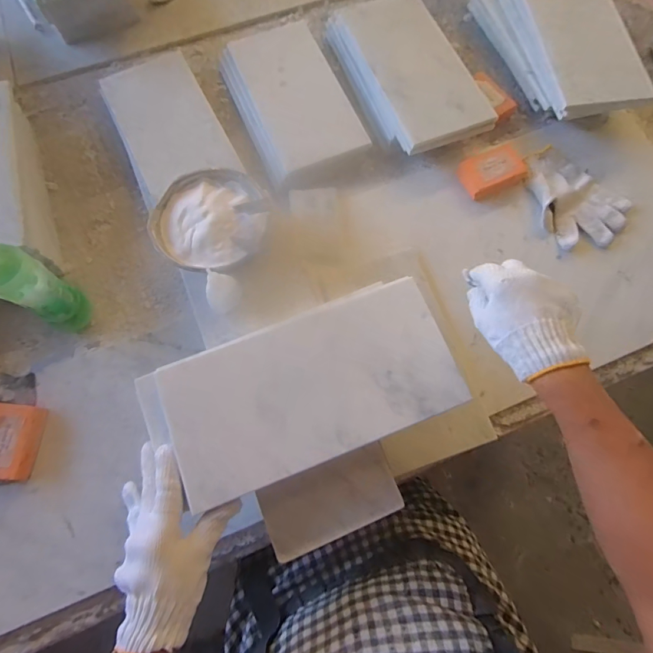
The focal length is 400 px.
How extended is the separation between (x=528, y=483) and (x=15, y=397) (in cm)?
141.6

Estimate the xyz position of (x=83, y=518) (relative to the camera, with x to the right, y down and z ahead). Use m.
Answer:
(-0.314, 0.248, 0.517)

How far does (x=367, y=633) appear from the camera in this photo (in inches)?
16.48

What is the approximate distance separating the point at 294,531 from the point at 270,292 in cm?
28.6

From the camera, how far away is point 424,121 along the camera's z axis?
0.64 metres

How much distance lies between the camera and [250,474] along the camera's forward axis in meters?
0.40

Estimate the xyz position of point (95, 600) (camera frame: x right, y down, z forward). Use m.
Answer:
(-0.292, 0.346, 0.506)

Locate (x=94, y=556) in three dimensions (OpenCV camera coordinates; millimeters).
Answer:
(-296, 293, 509)

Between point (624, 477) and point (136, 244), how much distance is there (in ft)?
2.25

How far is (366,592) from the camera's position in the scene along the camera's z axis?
0.47 m

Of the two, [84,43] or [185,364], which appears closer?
[185,364]

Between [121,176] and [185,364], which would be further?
[121,176]

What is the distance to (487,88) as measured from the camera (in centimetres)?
71.6

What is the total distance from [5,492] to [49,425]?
0.10m

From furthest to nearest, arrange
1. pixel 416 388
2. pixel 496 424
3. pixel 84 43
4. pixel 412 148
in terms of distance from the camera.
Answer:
1. pixel 84 43
2. pixel 412 148
3. pixel 496 424
4. pixel 416 388

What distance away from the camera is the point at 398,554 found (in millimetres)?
523

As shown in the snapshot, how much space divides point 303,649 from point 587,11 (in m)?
1.02

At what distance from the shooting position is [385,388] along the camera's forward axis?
41.7 centimetres

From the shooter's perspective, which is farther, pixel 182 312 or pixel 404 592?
pixel 182 312

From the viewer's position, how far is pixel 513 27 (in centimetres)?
72.3

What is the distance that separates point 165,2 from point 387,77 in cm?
47.8

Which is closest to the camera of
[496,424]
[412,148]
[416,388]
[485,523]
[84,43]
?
[416,388]

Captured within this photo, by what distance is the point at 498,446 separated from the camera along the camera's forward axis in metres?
1.38
